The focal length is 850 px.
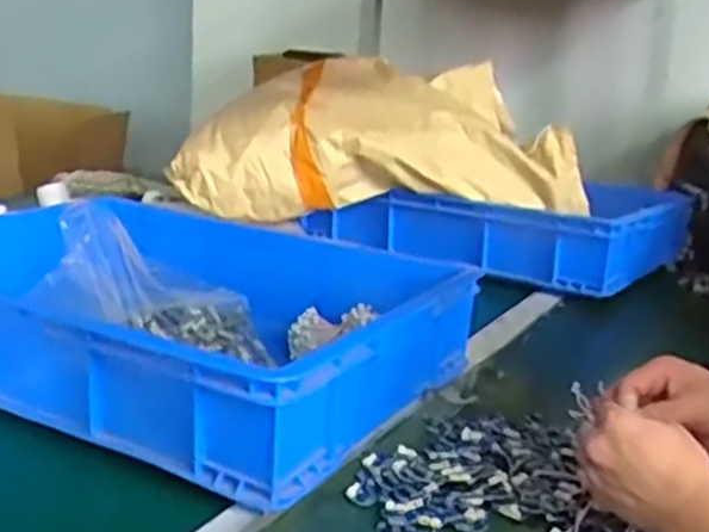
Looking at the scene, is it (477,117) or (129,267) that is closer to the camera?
(129,267)

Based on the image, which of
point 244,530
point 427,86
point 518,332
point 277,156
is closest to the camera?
point 244,530

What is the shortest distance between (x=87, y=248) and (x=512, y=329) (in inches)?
22.66

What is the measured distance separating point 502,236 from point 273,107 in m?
0.418

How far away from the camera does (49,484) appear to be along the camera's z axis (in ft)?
2.623

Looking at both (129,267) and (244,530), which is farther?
(129,267)

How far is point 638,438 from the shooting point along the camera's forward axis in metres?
0.605

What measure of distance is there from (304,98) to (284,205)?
182 millimetres

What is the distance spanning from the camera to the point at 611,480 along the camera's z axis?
60.9 centimetres

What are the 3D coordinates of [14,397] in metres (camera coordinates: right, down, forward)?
(-0.320, 0.124, 0.787)

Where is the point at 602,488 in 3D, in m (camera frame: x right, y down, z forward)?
(0.179, 0.161, 0.620)

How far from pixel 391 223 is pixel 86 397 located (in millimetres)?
797

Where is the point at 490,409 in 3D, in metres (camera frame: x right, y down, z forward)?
(0.138, 0.146, 0.868)

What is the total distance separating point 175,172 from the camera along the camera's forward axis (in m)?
1.337

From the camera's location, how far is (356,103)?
1.387 m

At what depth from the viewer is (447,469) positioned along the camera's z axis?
736mm

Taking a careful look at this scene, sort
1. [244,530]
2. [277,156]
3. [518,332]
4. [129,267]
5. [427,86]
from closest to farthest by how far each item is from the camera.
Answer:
[244,530] → [129,267] → [518,332] → [277,156] → [427,86]

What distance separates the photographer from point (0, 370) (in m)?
0.794

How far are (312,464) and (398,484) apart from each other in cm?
7.4

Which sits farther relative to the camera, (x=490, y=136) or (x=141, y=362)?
(x=490, y=136)

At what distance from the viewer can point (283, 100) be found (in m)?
1.362

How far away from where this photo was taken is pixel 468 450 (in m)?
0.780

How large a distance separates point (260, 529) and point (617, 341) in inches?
31.02
